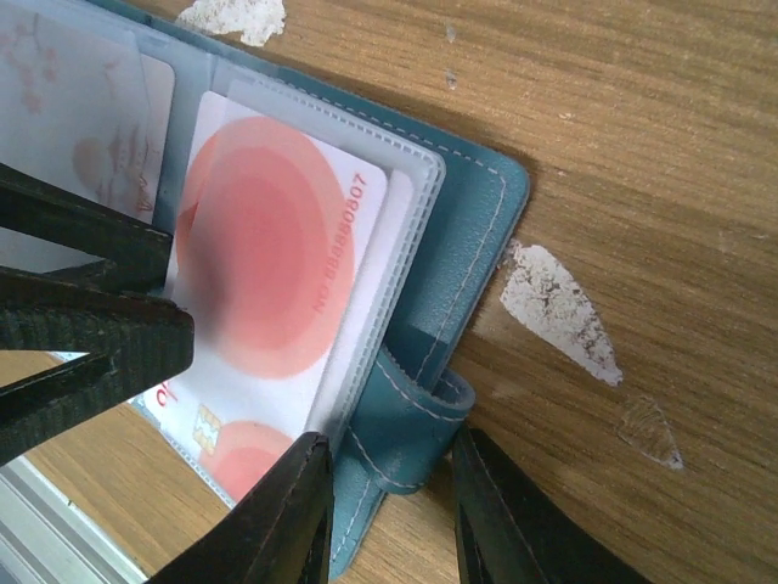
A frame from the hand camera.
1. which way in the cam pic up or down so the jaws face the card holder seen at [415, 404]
up
